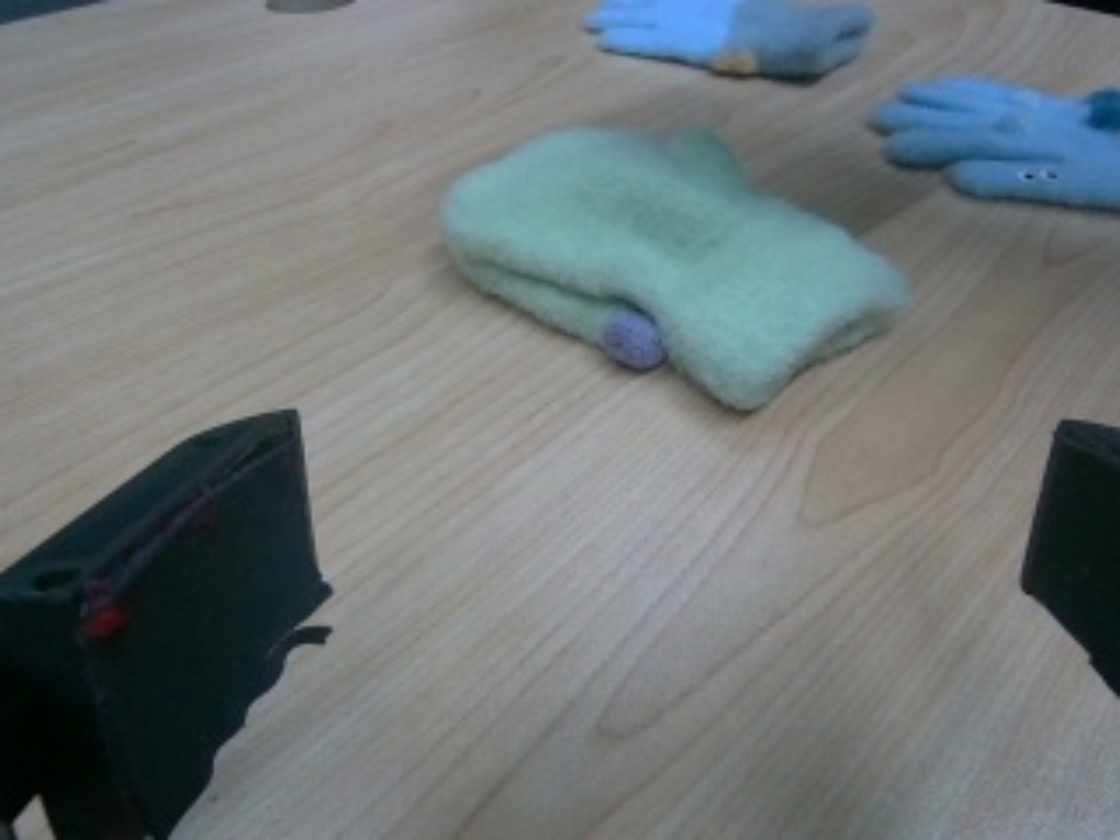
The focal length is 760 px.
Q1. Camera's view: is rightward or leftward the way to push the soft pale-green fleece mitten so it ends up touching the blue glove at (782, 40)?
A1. rightward

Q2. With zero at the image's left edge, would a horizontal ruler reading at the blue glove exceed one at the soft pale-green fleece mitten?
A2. yes

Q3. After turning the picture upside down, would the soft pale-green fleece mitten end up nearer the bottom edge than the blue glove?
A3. no

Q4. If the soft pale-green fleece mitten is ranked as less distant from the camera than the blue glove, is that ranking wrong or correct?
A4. correct

